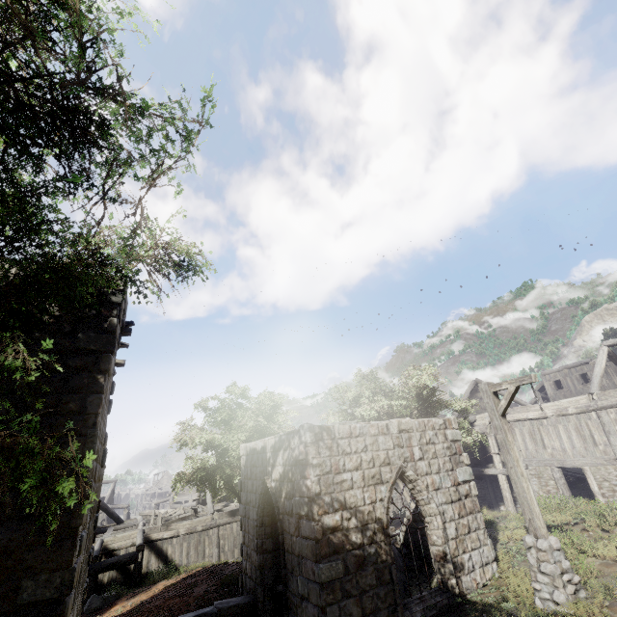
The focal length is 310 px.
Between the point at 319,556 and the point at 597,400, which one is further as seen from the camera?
the point at 597,400

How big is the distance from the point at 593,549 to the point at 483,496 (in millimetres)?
12262

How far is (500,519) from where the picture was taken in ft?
47.9

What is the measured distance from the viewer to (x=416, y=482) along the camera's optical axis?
911 cm

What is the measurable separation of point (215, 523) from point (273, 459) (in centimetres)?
1725

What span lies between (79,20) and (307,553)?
9.53 m

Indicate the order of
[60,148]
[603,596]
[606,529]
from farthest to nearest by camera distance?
[606,529], [603,596], [60,148]

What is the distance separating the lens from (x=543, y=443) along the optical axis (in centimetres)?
1759

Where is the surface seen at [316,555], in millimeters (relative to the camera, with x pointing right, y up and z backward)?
(190, -5721, -7137)

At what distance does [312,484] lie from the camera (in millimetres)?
7719

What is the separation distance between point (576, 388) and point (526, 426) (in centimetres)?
1585

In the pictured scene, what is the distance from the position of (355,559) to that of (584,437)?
1581 centimetres

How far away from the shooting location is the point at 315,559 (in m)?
7.10

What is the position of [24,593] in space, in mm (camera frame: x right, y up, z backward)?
(-4465, -4480, -4852)

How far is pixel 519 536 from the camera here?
11000 mm

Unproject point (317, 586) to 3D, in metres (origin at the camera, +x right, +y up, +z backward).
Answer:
(0.21, -6.23, -6.91)

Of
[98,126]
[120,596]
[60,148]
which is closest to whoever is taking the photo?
[98,126]

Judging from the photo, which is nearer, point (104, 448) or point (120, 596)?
point (104, 448)

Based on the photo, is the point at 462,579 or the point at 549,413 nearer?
the point at 462,579

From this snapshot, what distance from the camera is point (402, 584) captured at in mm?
9461

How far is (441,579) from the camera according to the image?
8352 mm

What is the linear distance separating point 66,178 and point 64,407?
519cm

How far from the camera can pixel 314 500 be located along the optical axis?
24.8 feet
